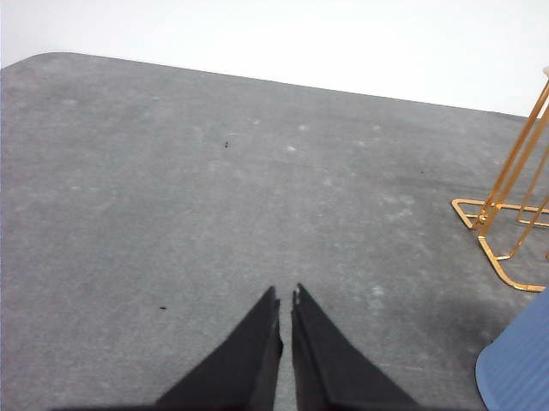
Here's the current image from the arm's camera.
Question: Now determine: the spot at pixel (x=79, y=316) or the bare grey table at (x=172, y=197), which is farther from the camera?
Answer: The bare grey table at (x=172, y=197).

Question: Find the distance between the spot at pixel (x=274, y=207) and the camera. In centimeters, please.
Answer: Roughly 36.5 cm.

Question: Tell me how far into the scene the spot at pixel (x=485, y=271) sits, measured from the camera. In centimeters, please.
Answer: Roughly 33.0 cm.

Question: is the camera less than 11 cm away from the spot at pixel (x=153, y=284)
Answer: No.

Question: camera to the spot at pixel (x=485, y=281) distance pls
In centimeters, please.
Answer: Roughly 31.9 cm.

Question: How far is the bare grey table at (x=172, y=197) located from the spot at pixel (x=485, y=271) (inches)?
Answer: Roughly 11.0 in.

